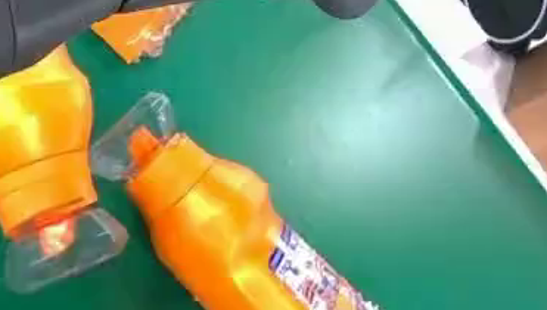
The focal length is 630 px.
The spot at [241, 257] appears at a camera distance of 35.7 cm.
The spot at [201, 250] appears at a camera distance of 35.5 cm.
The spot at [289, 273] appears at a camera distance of 37.0 cm.
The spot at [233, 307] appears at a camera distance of 36.2 cm.
